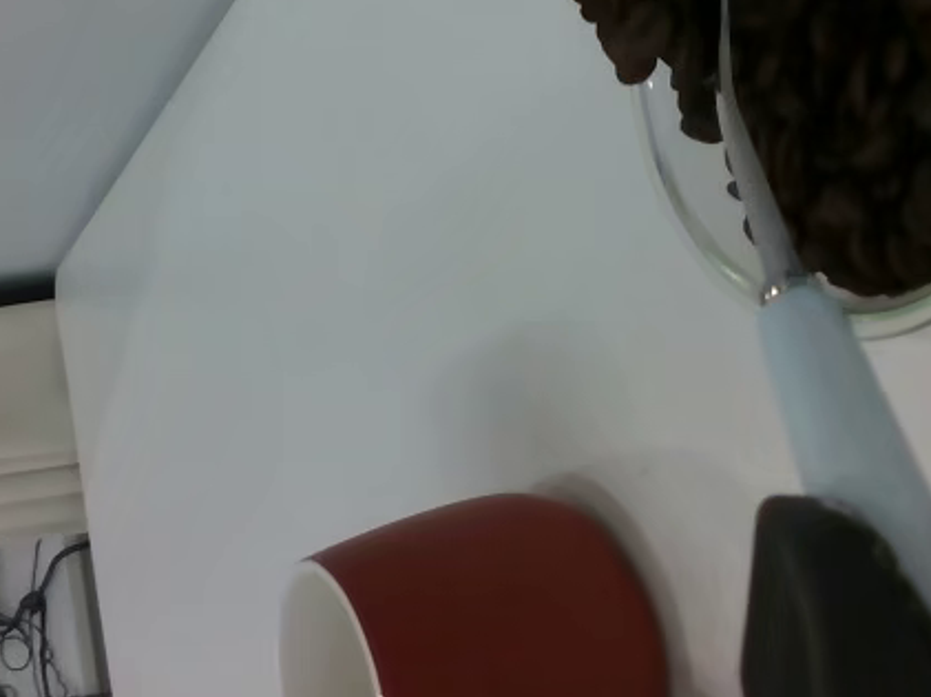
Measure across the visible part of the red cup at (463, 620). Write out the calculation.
Physical span ≈ 10.4 cm
Edge pixels: (284, 620), (655, 620)
Apparent span = 655 - 284 = 371 px
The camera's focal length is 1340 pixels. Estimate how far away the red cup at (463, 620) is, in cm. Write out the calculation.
Depth = focal length * physical span / apparent span = 1340 * 10.4 / 371 = 37.6 cm
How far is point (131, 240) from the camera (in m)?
0.81
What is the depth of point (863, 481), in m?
0.12
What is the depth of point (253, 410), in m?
0.65
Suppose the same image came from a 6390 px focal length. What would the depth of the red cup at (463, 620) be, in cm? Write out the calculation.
Depth = focal length * physical span / apparent span = 6390 * 10.4 / 371 = 179.1 cm
